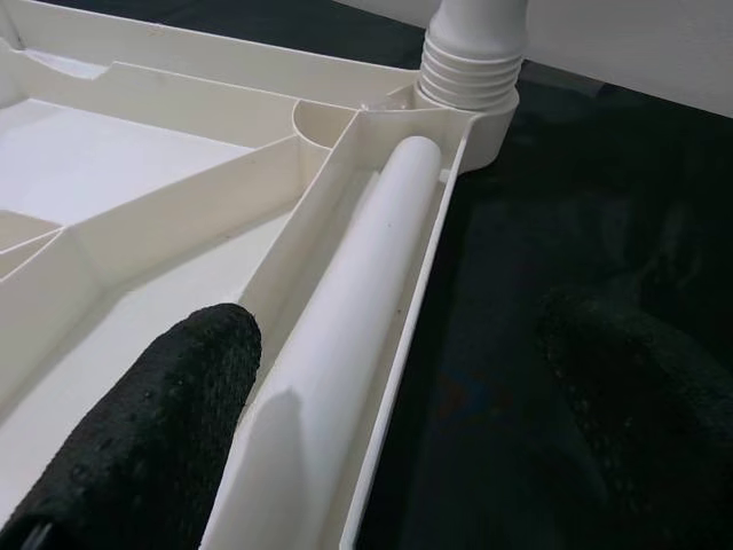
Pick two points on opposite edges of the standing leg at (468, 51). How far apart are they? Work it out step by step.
Physical span ≈ 4.8 cm
Edges: (423, 46), (523, 59)
Span in pixels = √((523 - 423)² + (59 - 46)²) = 101 px
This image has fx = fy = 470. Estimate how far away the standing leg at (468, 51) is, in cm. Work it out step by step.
Depth = focal length · physical span / span in pixels = 470 · 4.8 / 101 = 22.3 cm
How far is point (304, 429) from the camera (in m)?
0.115
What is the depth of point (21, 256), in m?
0.156
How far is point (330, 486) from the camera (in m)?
0.113
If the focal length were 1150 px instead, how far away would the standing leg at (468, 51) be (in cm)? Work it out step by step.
Depth = focal length · physical span / span in pixels = 1150 · 4.8 / 101 = 54.7 cm
